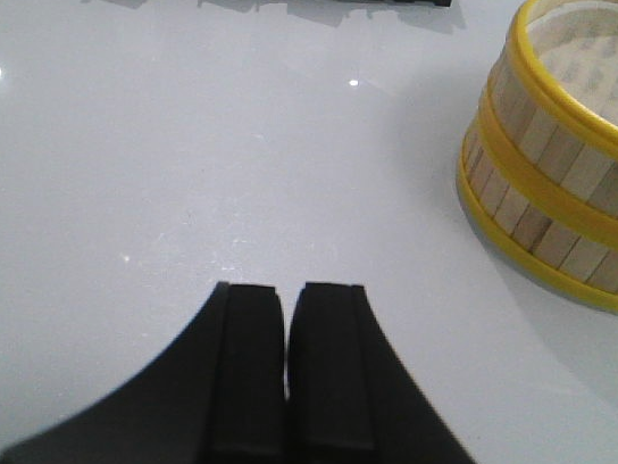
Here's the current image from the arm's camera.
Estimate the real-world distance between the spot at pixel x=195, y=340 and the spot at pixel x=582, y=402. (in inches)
Approximately 12.4 in.
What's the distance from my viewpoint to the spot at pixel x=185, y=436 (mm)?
Approximately 71 mm.
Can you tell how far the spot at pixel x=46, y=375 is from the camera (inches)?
Approximately 12.6 in.
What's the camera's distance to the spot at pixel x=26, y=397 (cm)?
Approximately 31.3 cm.
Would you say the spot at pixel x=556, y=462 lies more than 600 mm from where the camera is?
Nope.
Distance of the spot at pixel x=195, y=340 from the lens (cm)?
Approximately 9.3 cm.
